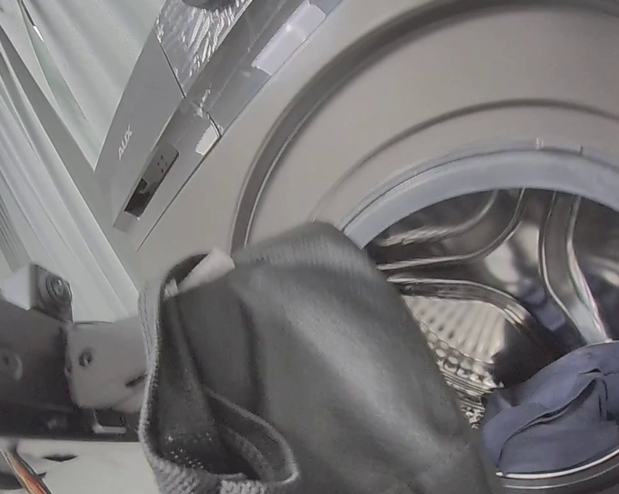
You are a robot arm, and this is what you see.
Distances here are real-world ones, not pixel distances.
(1) How far is point <445, 310> away from point <350, 106>? Roughly is fine.
Solution: ~41 centimeters
(2) Point <350, 106> or point <445, 310>, farther from camera?
Solution: Point <445, 310> is further.
(3) Find out if point <377, 214> is farther than 10 centimeters from the camera
Solution: Yes.
